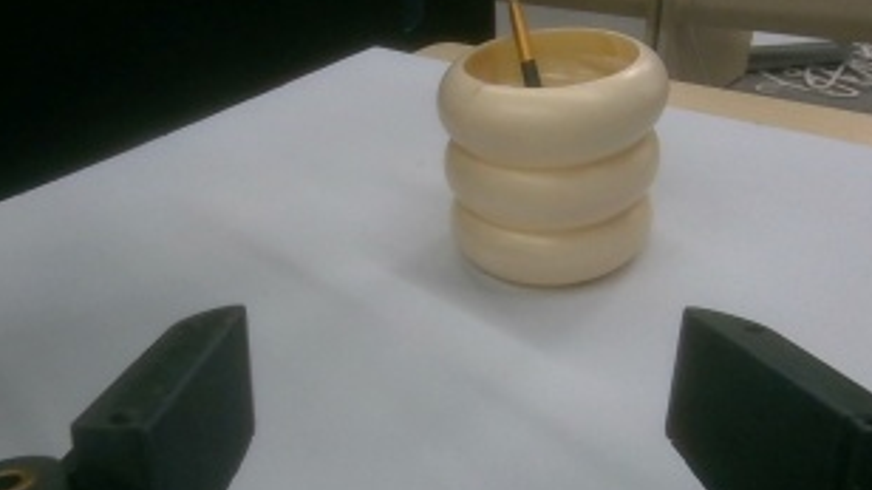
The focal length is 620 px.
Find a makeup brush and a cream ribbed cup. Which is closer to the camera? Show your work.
Makeup brush: at (516, 7), depth ≈ 29.7 cm
Cream ribbed cup: at (553, 151), depth ≈ 25.2 cm
Compare the depths: 25.2 < 29.7
Closer: cream ribbed cup
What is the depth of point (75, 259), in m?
0.387
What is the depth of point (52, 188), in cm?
47.4
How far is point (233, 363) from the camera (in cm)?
9.2
